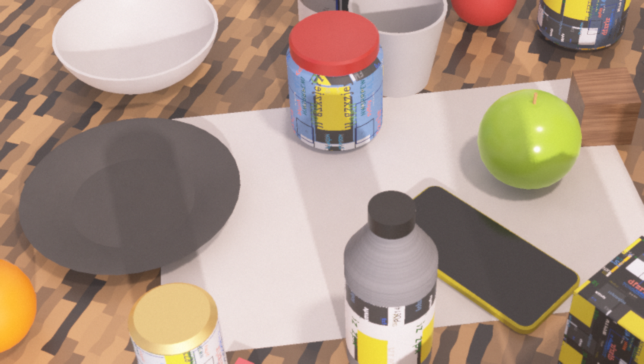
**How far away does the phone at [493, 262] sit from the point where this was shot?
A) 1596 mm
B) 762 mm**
B)

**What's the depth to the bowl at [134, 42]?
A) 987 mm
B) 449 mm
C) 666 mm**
A)

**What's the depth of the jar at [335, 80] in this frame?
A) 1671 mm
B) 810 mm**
B)

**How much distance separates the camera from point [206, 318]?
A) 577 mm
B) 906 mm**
A)

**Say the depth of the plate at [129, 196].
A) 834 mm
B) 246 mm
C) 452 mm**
A)

